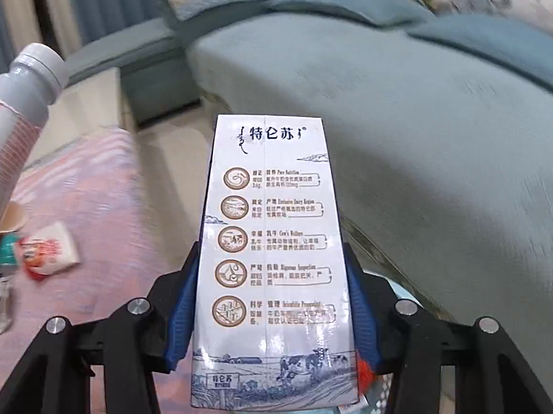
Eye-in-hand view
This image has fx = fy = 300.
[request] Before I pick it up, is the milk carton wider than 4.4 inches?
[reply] No
